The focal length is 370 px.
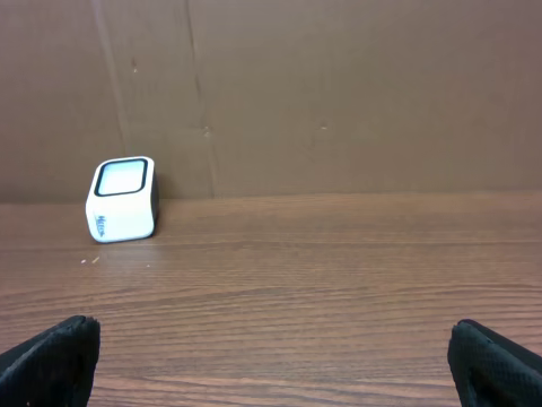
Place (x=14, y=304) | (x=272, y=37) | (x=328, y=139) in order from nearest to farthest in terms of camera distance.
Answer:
1. (x=14, y=304)
2. (x=272, y=37)
3. (x=328, y=139)

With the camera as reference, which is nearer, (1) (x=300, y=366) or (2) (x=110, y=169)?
(1) (x=300, y=366)

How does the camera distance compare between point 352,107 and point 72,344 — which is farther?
point 352,107

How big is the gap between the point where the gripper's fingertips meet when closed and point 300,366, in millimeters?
240

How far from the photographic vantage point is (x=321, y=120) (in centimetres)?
57.9

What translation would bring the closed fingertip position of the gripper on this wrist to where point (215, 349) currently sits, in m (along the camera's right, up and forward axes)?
(-0.052, -0.099, 0.239)

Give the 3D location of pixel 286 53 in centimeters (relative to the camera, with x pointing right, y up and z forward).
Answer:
(2.3, 22.2, 54.2)

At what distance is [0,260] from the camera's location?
19.92 inches

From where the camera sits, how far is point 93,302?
408 millimetres

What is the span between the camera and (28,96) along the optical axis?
613mm

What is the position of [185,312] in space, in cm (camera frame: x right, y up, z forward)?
(-8.8, -11.3, 38.1)

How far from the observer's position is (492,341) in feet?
0.25

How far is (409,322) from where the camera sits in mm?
344

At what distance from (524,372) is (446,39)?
555 millimetres

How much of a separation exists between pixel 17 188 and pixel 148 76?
13.99 inches

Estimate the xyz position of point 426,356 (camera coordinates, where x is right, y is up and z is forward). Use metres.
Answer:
(0.132, -0.130, 0.308)

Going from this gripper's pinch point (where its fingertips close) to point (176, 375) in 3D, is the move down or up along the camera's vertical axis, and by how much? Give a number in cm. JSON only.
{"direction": "down", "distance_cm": 11.1}

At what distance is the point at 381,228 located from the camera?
50.7 centimetres

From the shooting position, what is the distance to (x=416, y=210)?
1.803ft

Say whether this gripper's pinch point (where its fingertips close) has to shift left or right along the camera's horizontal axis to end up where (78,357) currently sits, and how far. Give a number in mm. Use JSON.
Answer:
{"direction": "left", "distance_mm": 47}

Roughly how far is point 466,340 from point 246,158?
0.55 m

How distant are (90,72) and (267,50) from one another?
28.5 centimetres

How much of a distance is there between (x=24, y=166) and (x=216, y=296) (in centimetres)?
50.7

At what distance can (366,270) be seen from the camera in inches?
16.64

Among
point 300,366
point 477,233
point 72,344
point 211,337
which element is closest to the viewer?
point 72,344

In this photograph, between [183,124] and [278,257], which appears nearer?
[278,257]

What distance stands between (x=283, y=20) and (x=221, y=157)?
0.23 metres
